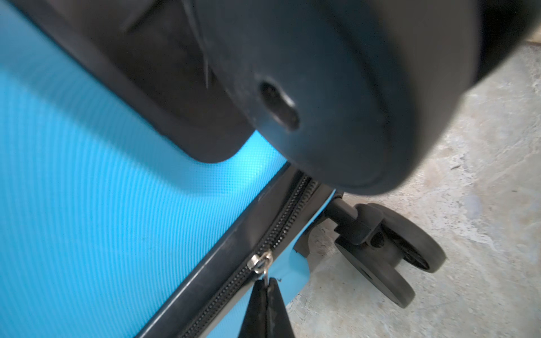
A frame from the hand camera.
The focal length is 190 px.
depth order the point at (424,230) vs the point at (138,224) - farther = point at (424,230)
the point at (351,303) depth value (mm) = 163
depth to the point at (445,247) (mm) = 151
the point at (158,297) depth from viewpoint (mm) = 78
Euclidean distance the point at (158,297) to the point at (138,224) (mm) = 34
depth at the point at (450,143) (mm) = 181
the point at (365,302) range from camera (mm) = 159
